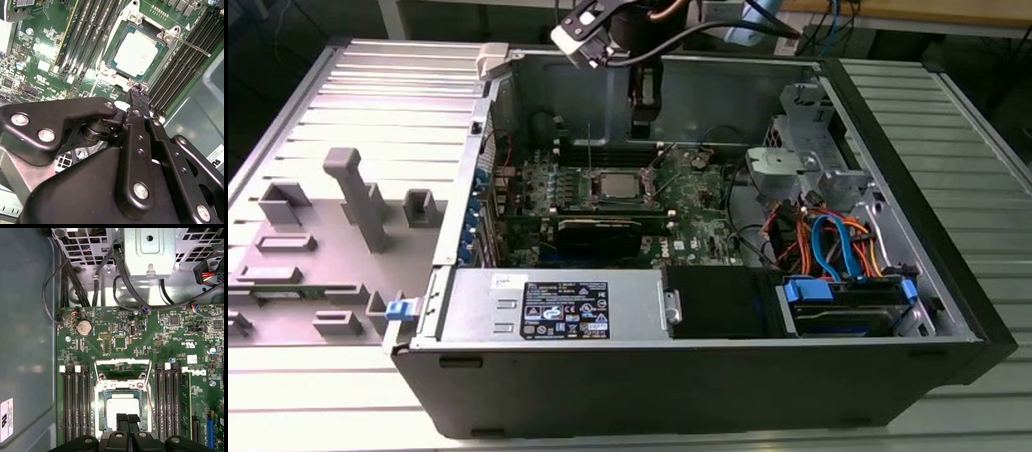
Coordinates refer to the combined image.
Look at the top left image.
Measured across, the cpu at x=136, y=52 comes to 4.2 cm.
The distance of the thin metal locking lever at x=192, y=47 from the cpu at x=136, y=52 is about 6.8 cm.
